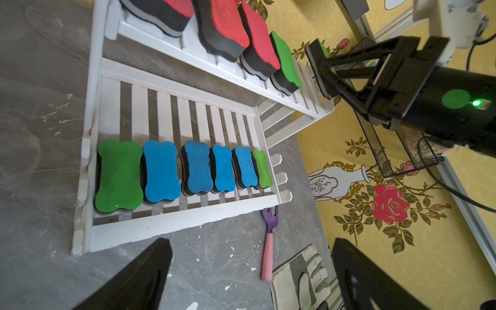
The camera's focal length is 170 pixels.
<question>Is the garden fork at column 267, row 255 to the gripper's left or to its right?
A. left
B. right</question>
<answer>B.</answer>
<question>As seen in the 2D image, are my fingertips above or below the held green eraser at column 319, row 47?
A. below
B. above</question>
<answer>A.</answer>
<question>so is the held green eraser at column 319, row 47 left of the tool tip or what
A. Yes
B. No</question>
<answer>B.</answer>
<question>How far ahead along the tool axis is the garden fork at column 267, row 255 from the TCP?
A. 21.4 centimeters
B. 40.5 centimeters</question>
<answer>A.</answer>
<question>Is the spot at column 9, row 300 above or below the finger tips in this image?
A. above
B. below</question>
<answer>B.</answer>
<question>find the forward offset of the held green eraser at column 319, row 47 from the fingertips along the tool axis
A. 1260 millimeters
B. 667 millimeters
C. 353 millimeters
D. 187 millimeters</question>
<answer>D.</answer>
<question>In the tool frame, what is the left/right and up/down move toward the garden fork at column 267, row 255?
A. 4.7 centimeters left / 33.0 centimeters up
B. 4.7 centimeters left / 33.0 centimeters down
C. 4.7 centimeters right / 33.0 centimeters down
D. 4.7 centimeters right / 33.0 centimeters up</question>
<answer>C.</answer>
